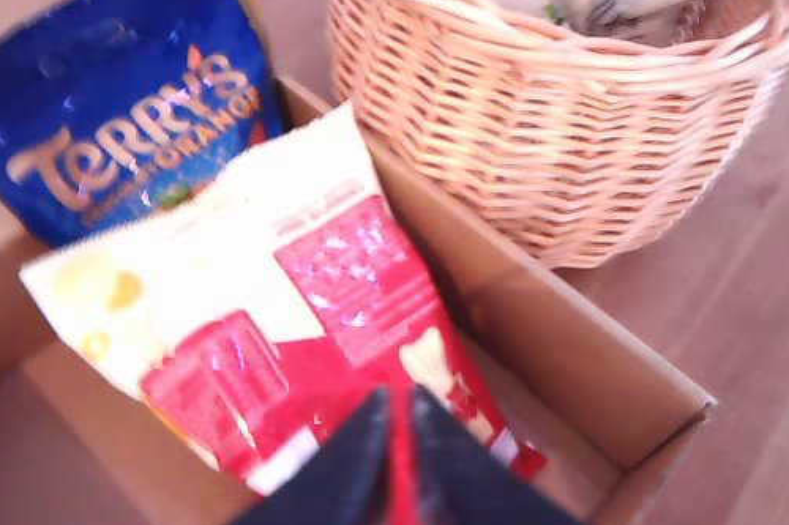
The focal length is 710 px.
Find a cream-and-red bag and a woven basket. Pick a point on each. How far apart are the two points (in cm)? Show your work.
Cream-and-red bag: pixel (250, 311), depth: about 22.8 cm
Woven basket: pixel (579, 141), depth: about 24.1 cm
Gap in the image plane: about 12.3 cm
Depth gap = 24.1 - 22.8 = 1.3 cm
Distance = sqrt(gap in the image plane^2 + depth gap^2) = sqrt(12.3^2 + 1.3^2) = 12.4 cm
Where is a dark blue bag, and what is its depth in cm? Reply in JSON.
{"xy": [114, 103], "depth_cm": 24.0}
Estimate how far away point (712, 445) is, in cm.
28.1
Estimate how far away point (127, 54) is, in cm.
24.1
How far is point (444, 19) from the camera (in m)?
0.23
